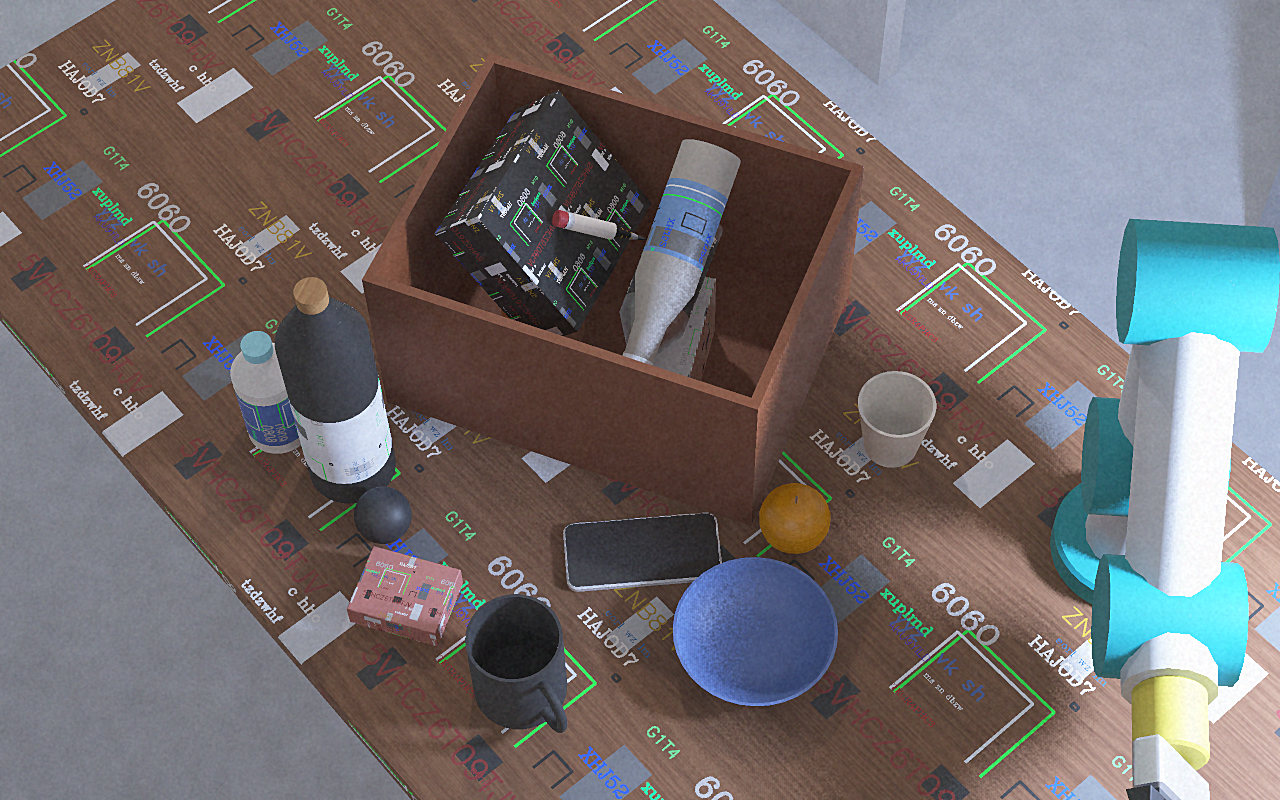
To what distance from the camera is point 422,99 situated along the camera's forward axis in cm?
254.2

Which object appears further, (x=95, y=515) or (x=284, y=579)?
(x=95, y=515)

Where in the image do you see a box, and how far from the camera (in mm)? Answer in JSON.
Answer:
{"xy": [405, 596], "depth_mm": 2178}

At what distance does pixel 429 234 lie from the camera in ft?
7.410

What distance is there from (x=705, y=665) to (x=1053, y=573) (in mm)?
358

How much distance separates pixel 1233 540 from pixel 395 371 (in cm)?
84.9

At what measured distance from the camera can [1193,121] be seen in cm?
359.4

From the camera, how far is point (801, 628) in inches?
85.69

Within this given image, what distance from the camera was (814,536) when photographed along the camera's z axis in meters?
2.188

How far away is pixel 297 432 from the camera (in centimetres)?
228.3

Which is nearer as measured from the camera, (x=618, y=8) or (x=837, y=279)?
(x=837, y=279)

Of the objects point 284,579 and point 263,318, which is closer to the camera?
point 284,579

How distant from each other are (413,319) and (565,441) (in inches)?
8.02

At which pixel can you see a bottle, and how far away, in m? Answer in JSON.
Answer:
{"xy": [334, 394], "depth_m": 2.095}

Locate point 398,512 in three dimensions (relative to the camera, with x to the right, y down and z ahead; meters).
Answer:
(-0.236, 0.110, 2.205)

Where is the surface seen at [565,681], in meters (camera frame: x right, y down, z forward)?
(-0.070, 0.266, 2.133)

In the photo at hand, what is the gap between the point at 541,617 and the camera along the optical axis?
2.111 m

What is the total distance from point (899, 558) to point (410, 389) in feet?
1.703

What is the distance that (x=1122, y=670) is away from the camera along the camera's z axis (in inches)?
76.95
